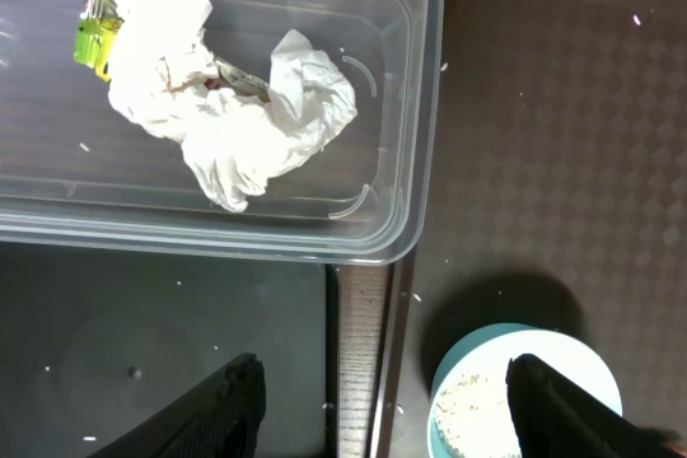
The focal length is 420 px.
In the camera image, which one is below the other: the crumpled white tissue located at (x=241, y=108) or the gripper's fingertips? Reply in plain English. The gripper's fingertips appear below the crumpled white tissue located at (x=241, y=108) in the camera image.
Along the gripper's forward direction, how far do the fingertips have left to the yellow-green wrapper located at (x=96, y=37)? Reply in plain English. The remaining forward travel before the fingers are even with the yellow-green wrapper located at (x=96, y=37) is 6.6 inches.
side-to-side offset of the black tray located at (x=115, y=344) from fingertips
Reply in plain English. The lateral offset of the black tray located at (x=115, y=344) from the gripper fingertips is 6.8 inches to the left.
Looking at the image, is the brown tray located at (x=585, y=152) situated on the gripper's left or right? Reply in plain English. Relative to the end effector, the brown tray located at (x=585, y=152) falls on the right.
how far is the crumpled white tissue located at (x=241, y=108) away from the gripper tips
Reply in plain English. The Euclidean distance from the gripper fingertips to the crumpled white tissue located at (x=241, y=108) is 6.0 inches.
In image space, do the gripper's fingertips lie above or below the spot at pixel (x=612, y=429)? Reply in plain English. The gripper's fingertips appear above the spot at pixel (x=612, y=429) in the frame.
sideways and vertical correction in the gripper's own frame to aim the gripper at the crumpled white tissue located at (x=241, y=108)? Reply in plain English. The sideways and vertical offset from the gripper's axis to the crumpled white tissue located at (x=241, y=108) is 2.7 inches to the left and 1.5 inches up.
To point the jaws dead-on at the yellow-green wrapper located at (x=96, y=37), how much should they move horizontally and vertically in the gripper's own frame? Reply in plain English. The in-plane displacement from the gripper axis to the yellow-green wrapper located at (x=96, y=37) amounts to 6.0 inches to the left and 2.7 inches up.
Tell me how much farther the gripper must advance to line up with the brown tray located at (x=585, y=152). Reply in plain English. Along the gripper's pointing direction, the brown tray located at (x=585, y=152) lies ahead of the fingertips by 7.9 inches.
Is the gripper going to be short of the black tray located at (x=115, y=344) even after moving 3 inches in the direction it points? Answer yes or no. yes
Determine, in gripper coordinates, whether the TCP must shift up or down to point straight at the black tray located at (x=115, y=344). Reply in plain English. In the gripper's own frame, the vertical direction toward the black tray located at (x=115, y=344) is down.
